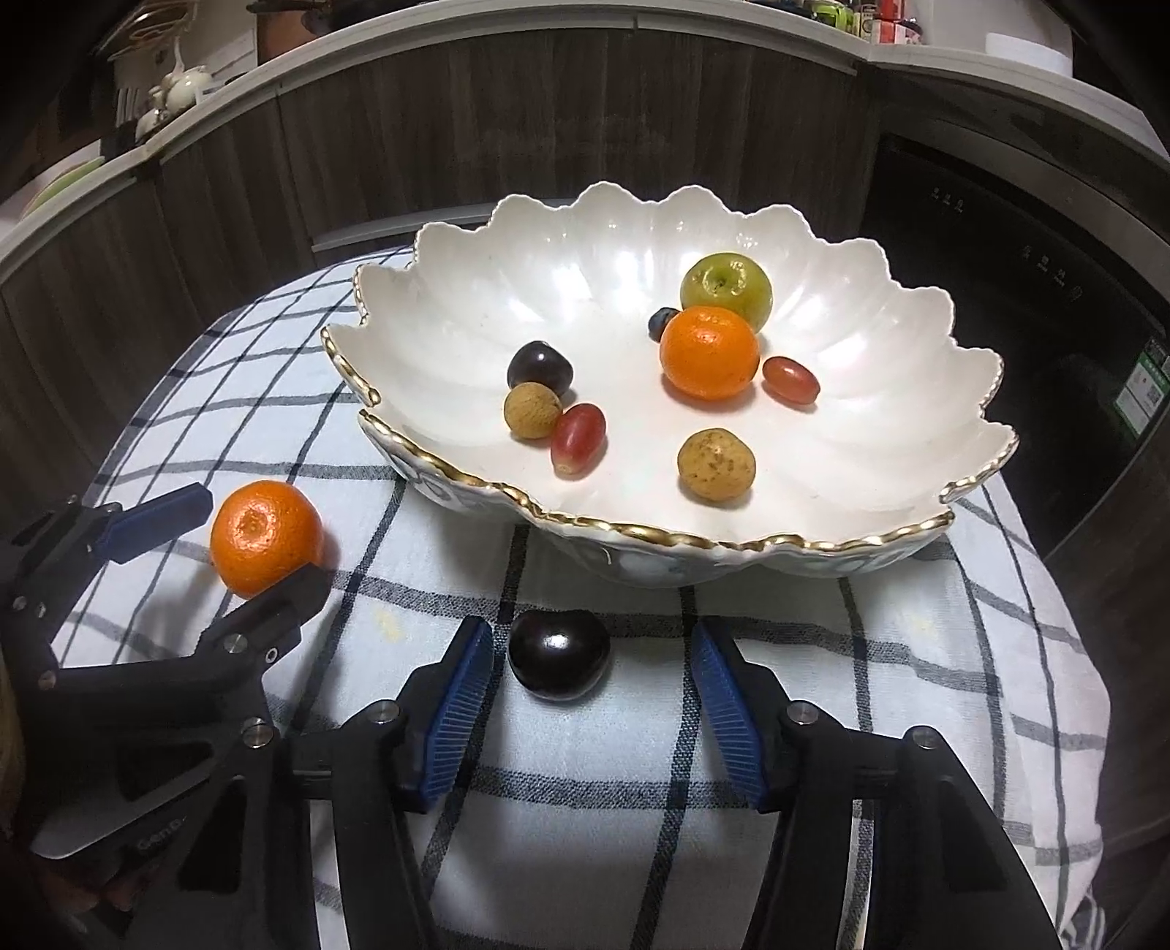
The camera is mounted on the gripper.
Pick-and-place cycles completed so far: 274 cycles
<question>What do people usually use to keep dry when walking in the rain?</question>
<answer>An umbrella or raincoat</answer>
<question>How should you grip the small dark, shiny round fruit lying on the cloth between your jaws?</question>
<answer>Gently, to avoid bruising it</answer>
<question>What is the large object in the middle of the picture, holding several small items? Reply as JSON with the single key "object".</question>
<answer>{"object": "white scalloped bowl with gold trim"}</answer>
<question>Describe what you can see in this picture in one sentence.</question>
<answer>Gripper jaws reach toward a dark round fruit on a checked tablecloth, with an orange citrus fruit to the left and a white scalloped bowl of assorted fruit behind, in a kitchen.</answer>
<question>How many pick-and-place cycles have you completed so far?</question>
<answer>274 cycles</answer>
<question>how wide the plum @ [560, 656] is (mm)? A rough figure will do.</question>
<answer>The estimated width of the plum @ [560, 656] is 28 mm.</answer>
